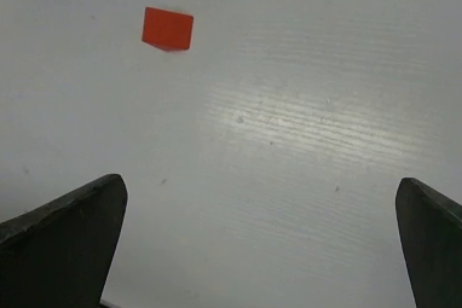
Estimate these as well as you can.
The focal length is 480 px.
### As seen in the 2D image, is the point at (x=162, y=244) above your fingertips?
No.

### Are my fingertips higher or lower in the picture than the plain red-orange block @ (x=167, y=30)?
The fingertips are lower in the picture.

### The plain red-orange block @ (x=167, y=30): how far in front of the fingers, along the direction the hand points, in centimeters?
About 22.6 cm along the axis.

